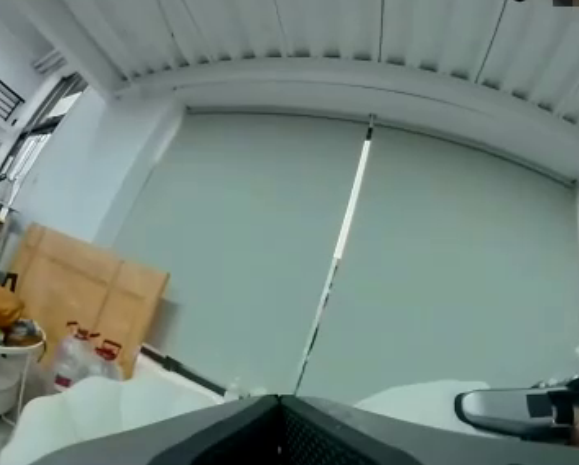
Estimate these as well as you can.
Pick the farther one: the spot at pixel [399, 279] or the spot at pixel [398, 179].
a: the spot at pixel [399, 279] b: the spot at pixel [398, 179]
b
Guess how far the spot at pixel [252, 151] is from the lens.
a: 3.0 meters b: 2.1 meters
b
Measure the spot at pixel [458, 344] to the spot at pixel [365, 243], straight line.
a: 0.5 meters b: 0.9 meters
b
Please estimate how far the spot at pixel [288, 266] lies from the spot at pixel [399, 279].
a: 0.7 meters b: 0.4 meters c: 2.9 meters d: 1.5 meters
a
Tell me the distance from the viewpoint to the spot at pixel [288, 266].
a: 0.8 meters b: 1.6 meters
b
